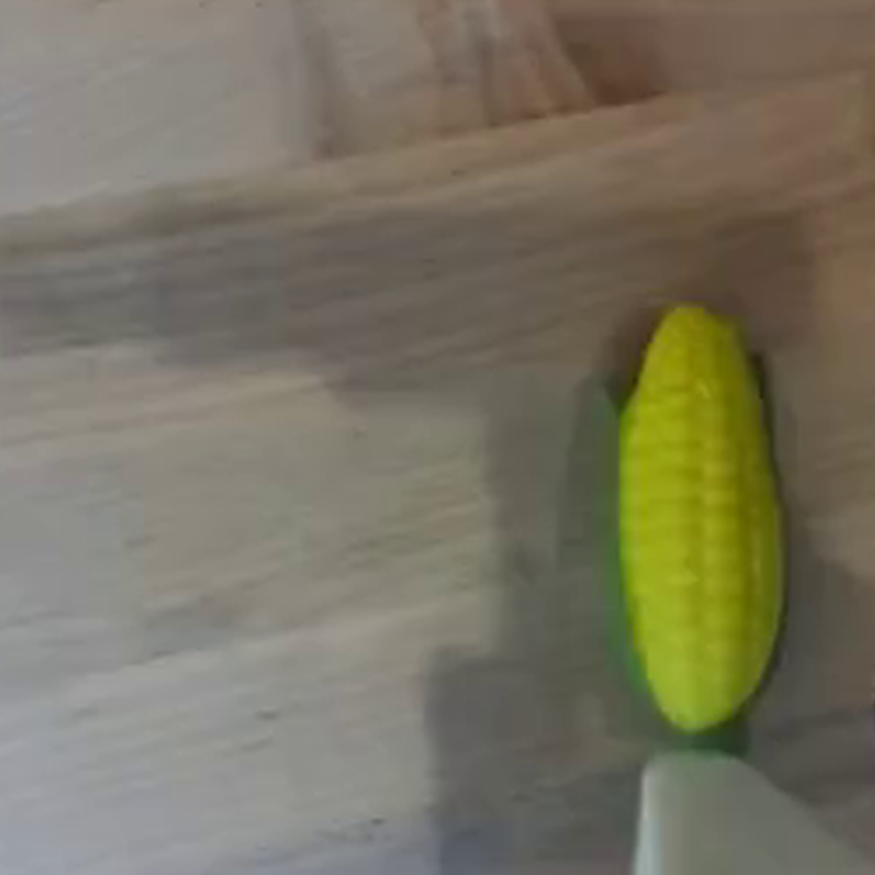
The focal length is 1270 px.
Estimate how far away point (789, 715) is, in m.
0.291
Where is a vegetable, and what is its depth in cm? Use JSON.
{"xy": [701, 509], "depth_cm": 24.9}
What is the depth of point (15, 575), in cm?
25.9
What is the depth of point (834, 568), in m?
0.286
